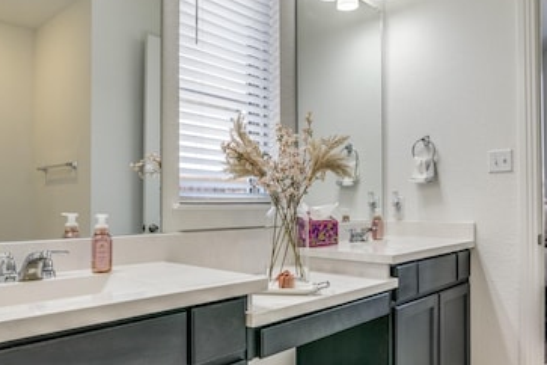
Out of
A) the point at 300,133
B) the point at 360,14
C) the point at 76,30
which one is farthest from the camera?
the point at 360,14

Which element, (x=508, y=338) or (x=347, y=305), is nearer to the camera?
(x=347, y=305)

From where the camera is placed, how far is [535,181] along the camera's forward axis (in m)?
2.28

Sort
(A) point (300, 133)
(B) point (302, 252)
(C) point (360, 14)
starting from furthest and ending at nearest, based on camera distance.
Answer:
(C) point (360, 14) > (A) point (300, 133) > (B) point (302, 252)

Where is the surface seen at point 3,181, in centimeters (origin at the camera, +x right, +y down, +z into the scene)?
(-75, 0, 136)

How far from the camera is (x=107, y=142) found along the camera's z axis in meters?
1.58

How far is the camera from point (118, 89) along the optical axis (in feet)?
5.32

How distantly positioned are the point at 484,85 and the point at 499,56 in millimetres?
148

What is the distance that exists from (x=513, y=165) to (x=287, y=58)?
120 centimetres

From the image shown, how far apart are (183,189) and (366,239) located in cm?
107

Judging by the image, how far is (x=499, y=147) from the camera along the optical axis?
237 centimetres

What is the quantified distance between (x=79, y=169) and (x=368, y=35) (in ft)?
6.11

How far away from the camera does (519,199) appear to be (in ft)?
7.51

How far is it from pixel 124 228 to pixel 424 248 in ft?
4.07

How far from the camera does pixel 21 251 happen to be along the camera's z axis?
1342mm

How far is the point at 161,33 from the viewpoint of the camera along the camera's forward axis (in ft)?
5.68

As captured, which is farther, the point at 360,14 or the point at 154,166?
the point at 360,14

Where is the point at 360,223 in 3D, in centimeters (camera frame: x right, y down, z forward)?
(48, 23, 260)

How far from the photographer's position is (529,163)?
2.27 meters

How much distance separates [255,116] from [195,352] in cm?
121

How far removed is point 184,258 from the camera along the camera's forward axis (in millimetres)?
1723

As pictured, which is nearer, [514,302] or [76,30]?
[76,30]

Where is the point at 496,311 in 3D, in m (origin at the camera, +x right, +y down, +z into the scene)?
(1.12, 0.65, 2.36)
